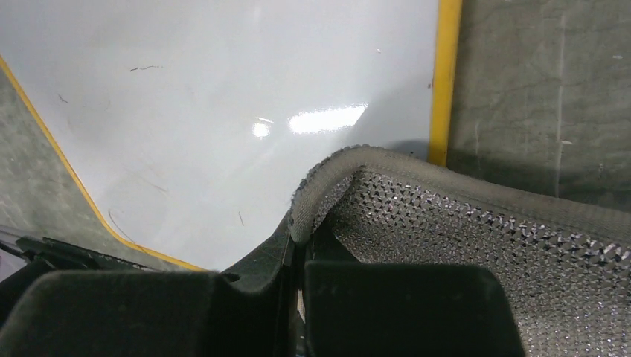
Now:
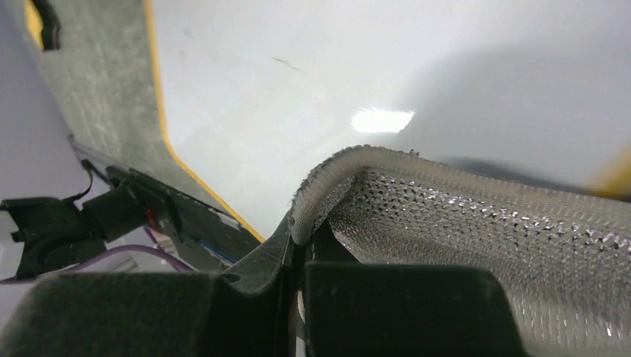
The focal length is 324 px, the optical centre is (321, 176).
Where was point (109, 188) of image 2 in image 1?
[24, 262]
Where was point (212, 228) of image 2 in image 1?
hidden
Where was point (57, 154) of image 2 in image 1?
out of view
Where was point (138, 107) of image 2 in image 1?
[33, 180]
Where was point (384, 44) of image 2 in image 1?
[226, 119]
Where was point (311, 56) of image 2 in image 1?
[174, 130]
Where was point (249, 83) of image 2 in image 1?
[131, 154]
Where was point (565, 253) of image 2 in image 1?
moved
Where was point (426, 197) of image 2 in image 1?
moved
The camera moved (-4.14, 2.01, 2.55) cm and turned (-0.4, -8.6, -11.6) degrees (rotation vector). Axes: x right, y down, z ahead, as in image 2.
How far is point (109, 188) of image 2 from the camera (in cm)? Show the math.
In image 1: (24, 262)
Lens distortion: small
Corrected for the turn = (24, 262) rotated by (0.4, 8.6, 11.6) degrees = (94, 200)
Disparity in x = 94 − 109 = -15 px
Pixels from centre = 94 − 321 = -227 px
Depth = (focal length × move right − pixels from centre × move ahead) / disparity = (324 × (-4.14) − (-227) × 2.55) / (-15) = (-1341.36 − (-578.85)) / (-15) = -762.51 / (-15) = 50.8 cm
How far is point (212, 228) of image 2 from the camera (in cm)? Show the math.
In image 1: hidden, so can't triangulate
Depth ≈ 34.4 cm
